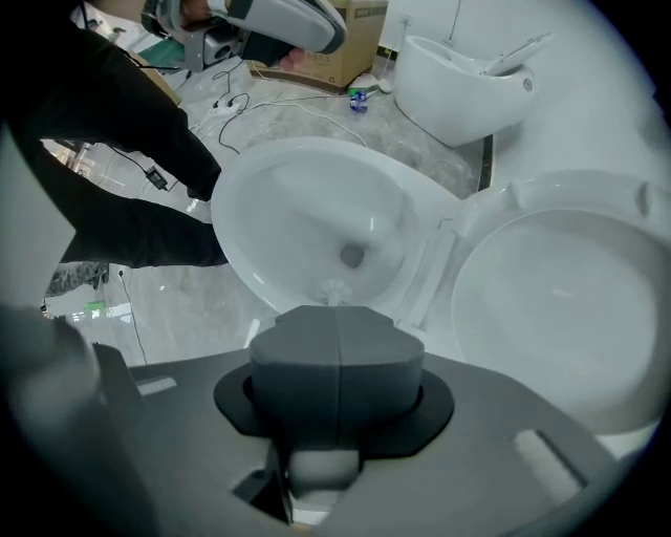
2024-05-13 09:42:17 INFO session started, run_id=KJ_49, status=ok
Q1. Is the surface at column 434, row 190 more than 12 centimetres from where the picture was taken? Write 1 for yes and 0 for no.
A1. 1

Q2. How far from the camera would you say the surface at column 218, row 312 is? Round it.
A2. Approx. 66 centimetres.

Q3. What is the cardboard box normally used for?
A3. Storing or shipping things

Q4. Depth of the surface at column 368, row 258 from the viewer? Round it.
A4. Approx. 48 centimetres.

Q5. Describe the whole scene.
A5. A wide, round-edged view looks down on white bathroom fixtures, including an open toilet, with grey gripper parts in the foreground. A person in dark trousers stands at the left, near a cardboard box. Several cables lie across the shiny grey floor.

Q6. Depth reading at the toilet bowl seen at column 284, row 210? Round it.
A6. Approx. 36 centimetres.

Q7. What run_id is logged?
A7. The logged run_id is KJ_49.

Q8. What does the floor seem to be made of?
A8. It looks like glossy grey tile or polished stone.

